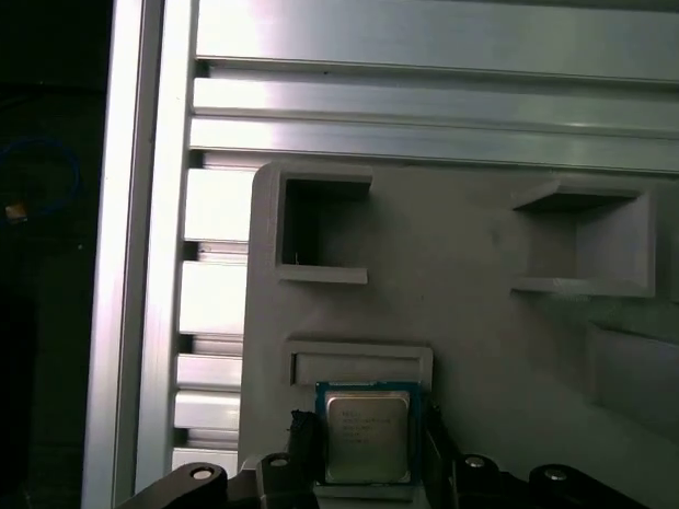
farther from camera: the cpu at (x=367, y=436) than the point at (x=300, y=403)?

no

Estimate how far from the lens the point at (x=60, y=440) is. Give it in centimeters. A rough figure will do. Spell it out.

one hundred two centimetres

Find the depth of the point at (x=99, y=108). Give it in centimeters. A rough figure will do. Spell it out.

one hundred seven centimetres

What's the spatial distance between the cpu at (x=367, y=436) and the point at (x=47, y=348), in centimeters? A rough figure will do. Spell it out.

one hundred fifteen centimetres

